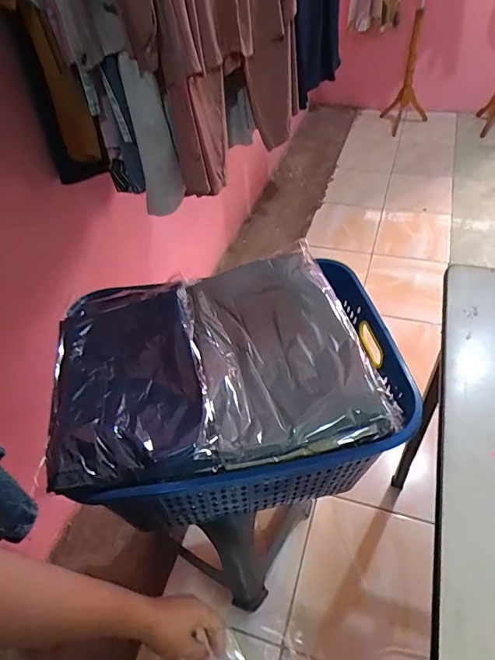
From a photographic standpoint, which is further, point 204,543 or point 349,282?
point 204,543

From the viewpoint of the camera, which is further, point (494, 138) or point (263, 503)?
point (494, 138)

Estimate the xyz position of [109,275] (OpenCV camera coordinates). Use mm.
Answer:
(-413, -162, 1294)

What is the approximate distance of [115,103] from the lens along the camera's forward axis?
77.4 centimetres

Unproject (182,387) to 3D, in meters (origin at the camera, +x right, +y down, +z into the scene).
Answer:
(-0.096, 0.085, 0.640)

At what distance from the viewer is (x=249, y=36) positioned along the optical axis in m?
0.86

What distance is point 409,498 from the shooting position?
124.3 cm

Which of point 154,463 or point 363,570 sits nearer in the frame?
point 154,463

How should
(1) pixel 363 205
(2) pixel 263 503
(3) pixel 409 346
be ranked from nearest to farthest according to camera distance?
(2) pixel 263 503, (3) pixel 409 346, (1) pixel 363 205

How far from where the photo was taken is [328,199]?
2.18 m

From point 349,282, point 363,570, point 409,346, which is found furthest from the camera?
point 409,346

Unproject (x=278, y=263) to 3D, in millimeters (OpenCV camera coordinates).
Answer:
(53, -115, 747)

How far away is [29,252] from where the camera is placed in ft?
3.69

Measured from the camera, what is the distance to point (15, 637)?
39.0cm

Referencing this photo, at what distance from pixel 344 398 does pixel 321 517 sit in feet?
2.83

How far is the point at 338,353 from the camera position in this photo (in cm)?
64.5

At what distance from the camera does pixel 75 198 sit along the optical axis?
1003mm

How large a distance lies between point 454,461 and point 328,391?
0.19 meters

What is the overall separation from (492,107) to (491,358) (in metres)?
2.31

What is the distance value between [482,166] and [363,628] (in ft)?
7.07

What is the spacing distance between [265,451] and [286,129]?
0.82 m

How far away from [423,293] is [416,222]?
0.36 m

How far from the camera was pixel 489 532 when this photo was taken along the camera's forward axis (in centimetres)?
52.6
